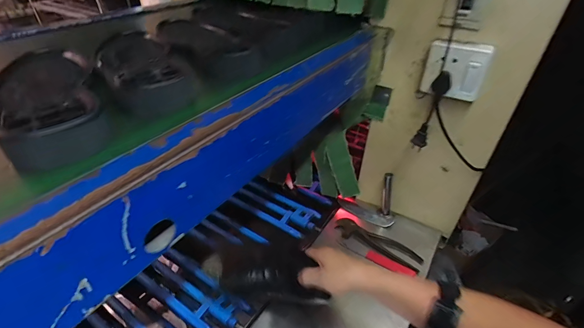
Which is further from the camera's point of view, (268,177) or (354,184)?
(268,177)

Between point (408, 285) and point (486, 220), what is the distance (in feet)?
3.422

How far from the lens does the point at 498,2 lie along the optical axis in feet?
1.422

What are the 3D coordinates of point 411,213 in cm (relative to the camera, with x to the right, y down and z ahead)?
(29.3, 12.2, 75.6)

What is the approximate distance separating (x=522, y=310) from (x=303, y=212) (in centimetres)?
51.0

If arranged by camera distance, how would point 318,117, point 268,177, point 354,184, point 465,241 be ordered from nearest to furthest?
1. point 318,117
2. point 354,184
3. point 268,177
4. point 465,241

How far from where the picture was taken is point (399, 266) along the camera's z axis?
2.100ft

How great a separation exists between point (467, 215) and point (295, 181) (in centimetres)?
88.3

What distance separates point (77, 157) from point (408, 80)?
21.43 inches

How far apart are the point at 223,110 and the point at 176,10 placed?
52.4cm

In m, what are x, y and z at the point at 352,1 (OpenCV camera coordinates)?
(0.108, -0.288, 0.548)

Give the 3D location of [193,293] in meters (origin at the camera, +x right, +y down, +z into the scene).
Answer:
(-0.200, 0.264, 0.629)

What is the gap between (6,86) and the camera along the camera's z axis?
334 millimetres

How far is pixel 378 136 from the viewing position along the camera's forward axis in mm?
687

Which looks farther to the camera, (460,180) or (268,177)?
(268,177)

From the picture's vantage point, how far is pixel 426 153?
64.2 cm

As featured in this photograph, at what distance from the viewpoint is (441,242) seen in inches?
29.76

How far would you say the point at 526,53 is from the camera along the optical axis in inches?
18.30

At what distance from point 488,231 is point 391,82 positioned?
993 millimetres

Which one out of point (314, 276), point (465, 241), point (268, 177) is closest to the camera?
point (314, 276)

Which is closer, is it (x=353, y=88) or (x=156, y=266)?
(x=353, y=88)

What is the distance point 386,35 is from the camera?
0.548 m

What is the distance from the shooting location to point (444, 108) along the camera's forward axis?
22.16 inches
